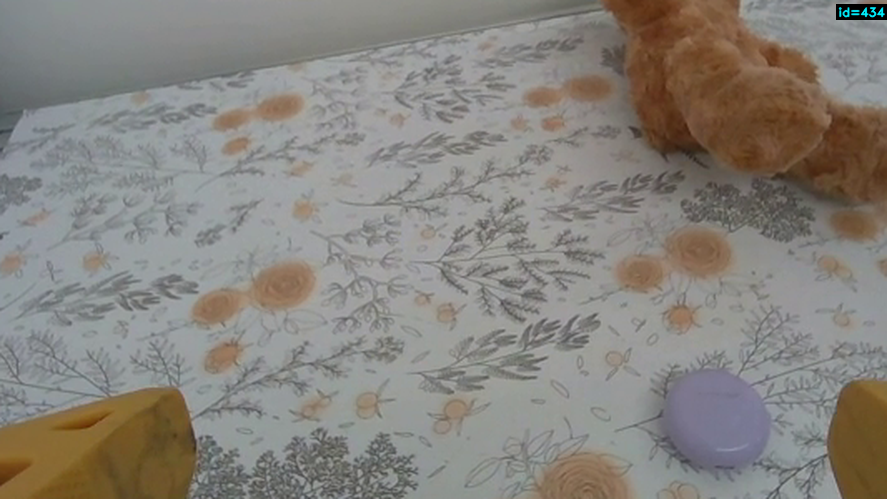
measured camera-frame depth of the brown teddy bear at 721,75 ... 0.39 metres
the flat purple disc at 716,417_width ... 0.05 metres
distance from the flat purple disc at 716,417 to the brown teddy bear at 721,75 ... 0.20 metres
